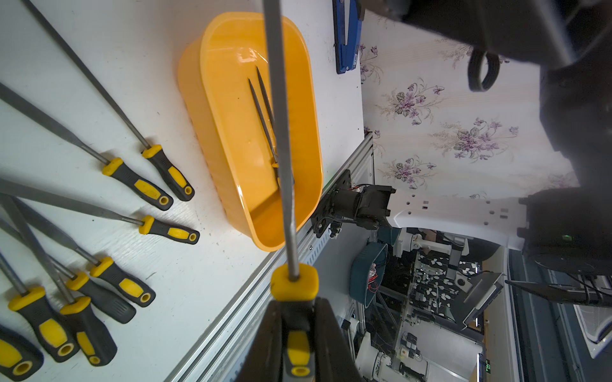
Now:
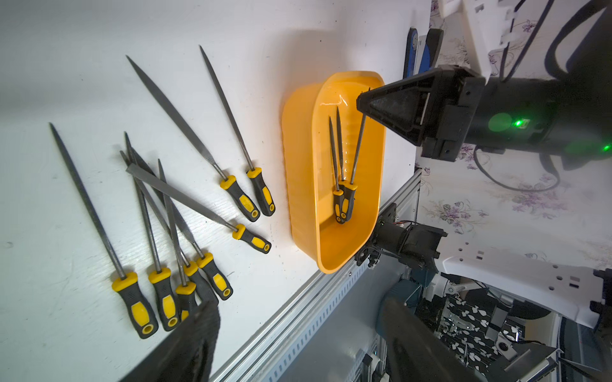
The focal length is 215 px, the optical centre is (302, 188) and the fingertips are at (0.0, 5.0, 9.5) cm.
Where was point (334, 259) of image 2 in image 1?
[280, 235]
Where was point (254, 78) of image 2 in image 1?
[122, 30]
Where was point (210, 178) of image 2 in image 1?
[83, 164]
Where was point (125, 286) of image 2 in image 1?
out of view
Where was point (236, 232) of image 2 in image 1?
[142, 226]
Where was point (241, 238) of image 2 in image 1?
[150, 231]
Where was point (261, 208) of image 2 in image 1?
[175, 193]
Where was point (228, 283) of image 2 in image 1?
[146, 287]
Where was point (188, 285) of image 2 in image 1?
[78, 301]
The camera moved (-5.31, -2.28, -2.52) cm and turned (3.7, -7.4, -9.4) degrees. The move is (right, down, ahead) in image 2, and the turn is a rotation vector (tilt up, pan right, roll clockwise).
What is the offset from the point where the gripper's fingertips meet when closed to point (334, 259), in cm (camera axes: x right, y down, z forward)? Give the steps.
In image 1: (280, 235)
Lens distortion: small
Without the rotation = (280, 235) rotated by (-3.7, 7.4, 9.4) degrees = (299, 247)
Parallax in x = 299 - 334 = -35 px
Pixels from centre = 299 - 302 = -3 px
Depth = (focal length · move right - pixels from centre · move ahead) / parallax = (215 · (-5.31) - (-3) · (-2.52)) / (-35) = (-1141.65 - 7.56) / (-35) = -1149.21 / (-35) = 32.8 cm
Right of the camera ≈ 4.9 cm
Down from the camera ≈ 10.2 cm
Offset = (right, down, depth) - fingertips = (4.9, 10.2, 32.8) - (0.0, 5.0, 9.5) = (4.9, 5.2, 23.3) cm
Between the fingers? no
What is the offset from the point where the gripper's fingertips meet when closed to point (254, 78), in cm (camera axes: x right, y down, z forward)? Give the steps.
In image 1: (122, 30)
Lens distortion: small
Without the rotation = (122, 30) rotated by (-3.7, 7.4, 9.4) degrees = (194, 41)
Parallax in x = 194 - 254 = -60 px
Pixels from centre = 194 - 302 = -108 px
Depth = (focal length · move right - pixels from centre · move ahead) / parallax = (215 · (-5.31) - (-108) · (-2.52)) / (-60) = (-1141.65 - 272.16) / (-60) = -1413.81 / (-60) = 23.6 cm
Right of the camera ≈ -5.3 cm
Down from the camera ≈ -11.2 cm
Offset = (right, down, depth) - fingertips = (-5.3, -11.2, 23.6) - (0.0, 5.0, 9.5) = (-5.3, -16.2, 14.1) cm
Between the fingers? no
